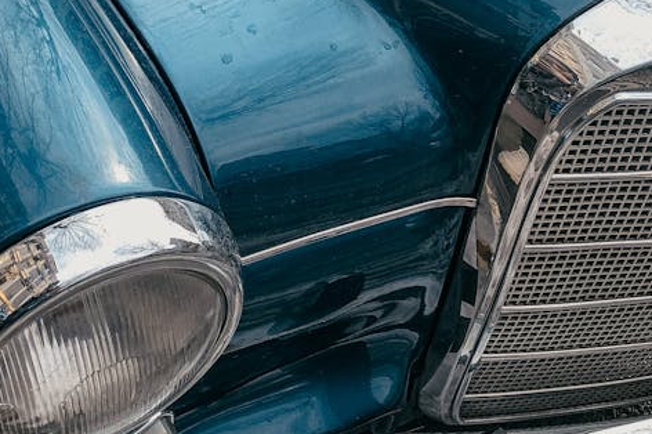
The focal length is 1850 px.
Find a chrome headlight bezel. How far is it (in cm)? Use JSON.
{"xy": [57, 282], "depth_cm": 107.3}
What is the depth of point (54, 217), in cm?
109.3
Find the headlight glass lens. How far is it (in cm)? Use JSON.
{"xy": [87, 365], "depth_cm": 112.7}
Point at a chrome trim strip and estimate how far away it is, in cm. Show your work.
Location: (357, 225)
Opposite edges: (241, 259), (475, 201)
Apparent size = sqrt((475 - 241)^2 + (259 - 201)^2) = 241 px
Physical size ≈ 17.0 cm
Depth = focal length * physical size / apparent size = 1850 * 17.0 / 241 = 130.5 cm
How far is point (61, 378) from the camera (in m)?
1.121
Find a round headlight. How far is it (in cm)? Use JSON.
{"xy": [79, 332], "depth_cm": 111.6}
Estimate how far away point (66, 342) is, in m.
1.113
